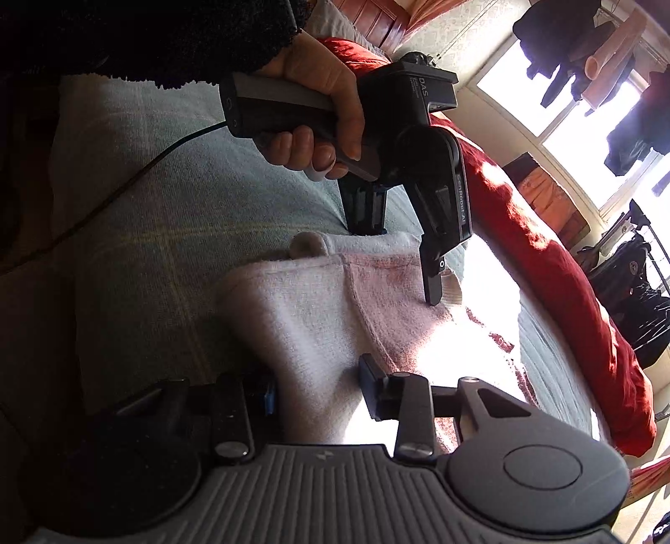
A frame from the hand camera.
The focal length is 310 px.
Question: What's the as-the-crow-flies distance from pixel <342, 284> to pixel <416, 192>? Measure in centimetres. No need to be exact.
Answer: About 10 centimeters

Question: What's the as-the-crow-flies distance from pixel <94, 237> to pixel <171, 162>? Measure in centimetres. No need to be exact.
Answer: About 9 centimeters

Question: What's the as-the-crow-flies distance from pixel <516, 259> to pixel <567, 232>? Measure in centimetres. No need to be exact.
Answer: About 125 centimeters

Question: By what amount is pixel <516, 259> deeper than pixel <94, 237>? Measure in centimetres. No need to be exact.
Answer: About 54 centimeters

